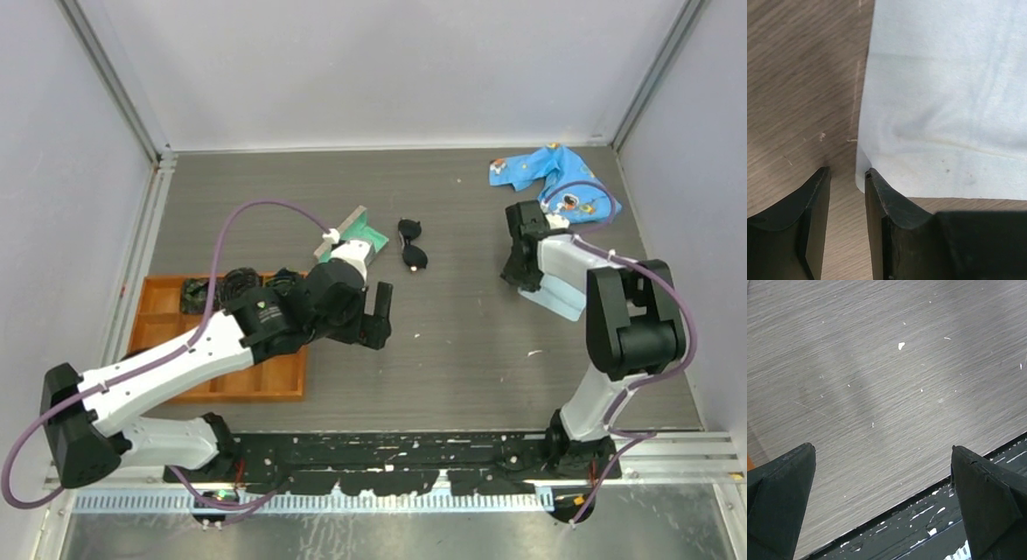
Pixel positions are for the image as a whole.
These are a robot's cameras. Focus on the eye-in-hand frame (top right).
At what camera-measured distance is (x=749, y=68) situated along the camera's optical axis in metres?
0.120

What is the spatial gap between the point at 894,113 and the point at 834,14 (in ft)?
0.190

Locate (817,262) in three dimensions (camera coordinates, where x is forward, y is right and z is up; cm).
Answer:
(9.5, -2.7, -4.8)

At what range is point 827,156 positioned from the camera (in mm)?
143

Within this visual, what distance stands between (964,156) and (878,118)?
56mm

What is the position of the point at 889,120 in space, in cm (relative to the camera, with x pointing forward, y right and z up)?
(14.0, 0.1, 1.1)

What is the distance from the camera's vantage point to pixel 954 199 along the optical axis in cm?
16.5

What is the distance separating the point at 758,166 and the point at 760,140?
0.055ft

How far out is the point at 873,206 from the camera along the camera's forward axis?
0.320 feet

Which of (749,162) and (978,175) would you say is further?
(978,175)

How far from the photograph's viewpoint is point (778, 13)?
114 mm

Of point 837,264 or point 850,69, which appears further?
point 837,264

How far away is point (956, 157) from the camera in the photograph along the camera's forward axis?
0.154m

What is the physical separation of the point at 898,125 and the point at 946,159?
36 mm

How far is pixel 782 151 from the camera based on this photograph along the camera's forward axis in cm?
13.9

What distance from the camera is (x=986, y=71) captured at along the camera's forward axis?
0.137 meters

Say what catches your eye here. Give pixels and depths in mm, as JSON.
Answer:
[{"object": "cloth", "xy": [985, 99], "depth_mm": 143}]
